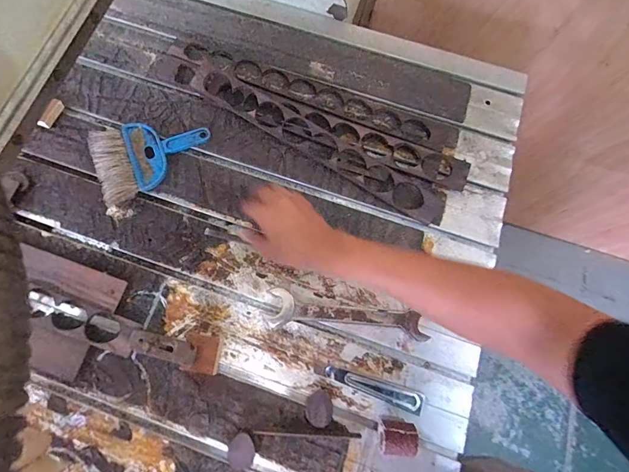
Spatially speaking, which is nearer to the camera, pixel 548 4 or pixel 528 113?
pixel 548 4

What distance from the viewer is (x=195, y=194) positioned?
1.883 feet

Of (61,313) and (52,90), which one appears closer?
(52,90)

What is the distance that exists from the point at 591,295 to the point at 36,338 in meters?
1.711

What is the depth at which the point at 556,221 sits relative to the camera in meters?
1.360

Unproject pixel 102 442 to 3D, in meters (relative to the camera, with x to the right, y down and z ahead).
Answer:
(-0.291, 0.278, 0.490)

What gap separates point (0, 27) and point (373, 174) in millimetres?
491

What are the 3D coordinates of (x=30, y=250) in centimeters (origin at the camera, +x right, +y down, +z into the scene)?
(-43.3, 2.1, 51.5)

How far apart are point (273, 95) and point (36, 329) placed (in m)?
0.508

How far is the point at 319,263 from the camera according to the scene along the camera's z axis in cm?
43.8

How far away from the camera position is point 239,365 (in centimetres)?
52.7

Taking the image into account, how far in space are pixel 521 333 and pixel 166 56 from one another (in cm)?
67.5

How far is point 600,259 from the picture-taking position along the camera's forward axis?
1.385 meters

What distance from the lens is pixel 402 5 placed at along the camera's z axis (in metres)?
0.837

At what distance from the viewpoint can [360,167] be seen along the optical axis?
1.966 ft

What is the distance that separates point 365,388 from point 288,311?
150 millimetres

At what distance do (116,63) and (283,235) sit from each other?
48.2 cm

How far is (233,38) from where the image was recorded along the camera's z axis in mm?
636

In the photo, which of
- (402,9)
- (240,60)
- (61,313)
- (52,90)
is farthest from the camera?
(402,9)

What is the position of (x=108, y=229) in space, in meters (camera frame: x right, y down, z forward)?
(-0.330, -0.011, 0.546)

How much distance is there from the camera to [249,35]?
63.6cm

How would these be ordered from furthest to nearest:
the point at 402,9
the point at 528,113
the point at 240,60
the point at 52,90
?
the point at 528,113
the point at 402,9
the point at 240,60
the point at 52,90
